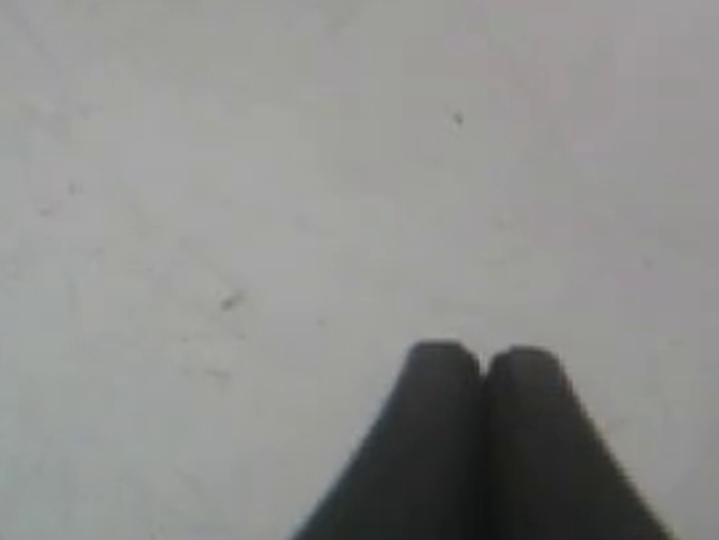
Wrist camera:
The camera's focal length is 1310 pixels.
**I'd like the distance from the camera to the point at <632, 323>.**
around 21 cm

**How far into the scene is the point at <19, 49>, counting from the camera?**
around 21 cm

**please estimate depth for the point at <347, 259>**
around 21 cm

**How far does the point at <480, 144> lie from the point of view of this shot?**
around 21 cm

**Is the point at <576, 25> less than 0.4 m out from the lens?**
yes

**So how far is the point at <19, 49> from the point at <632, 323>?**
around 11 cm

